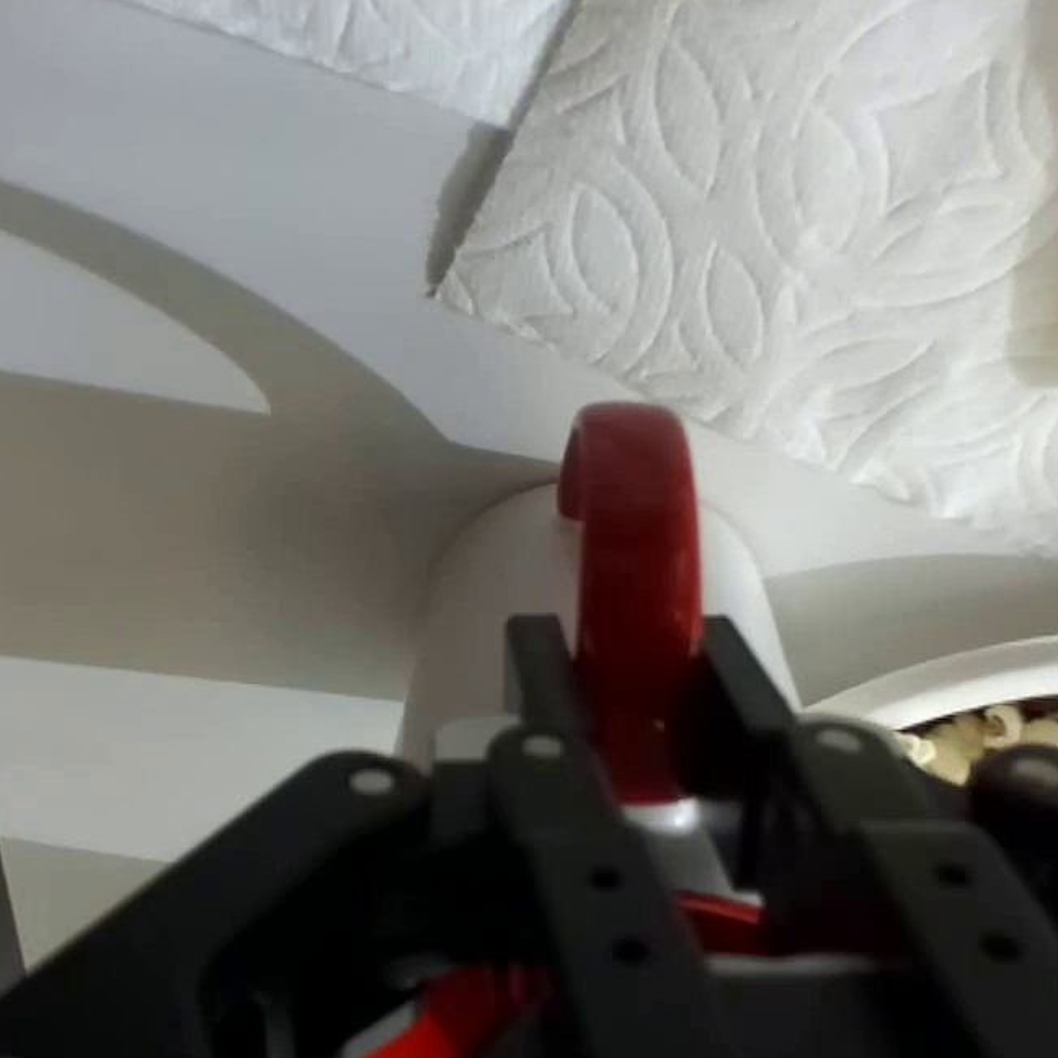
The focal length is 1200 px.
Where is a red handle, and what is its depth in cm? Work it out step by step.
Position in the image: (624, 492)
Edge pixels: (616, 404), (661, 798)
Apparent span = √((661 - 616)² + (798 - 404)²) = 397 px
Real span ≈ 5.5 cm
Distance = focal length × real span / apparent span = 1200 × 5.5 / 397 = 16.6 cm
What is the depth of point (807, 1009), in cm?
9.1
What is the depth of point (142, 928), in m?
0.098
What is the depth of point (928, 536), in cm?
24.5
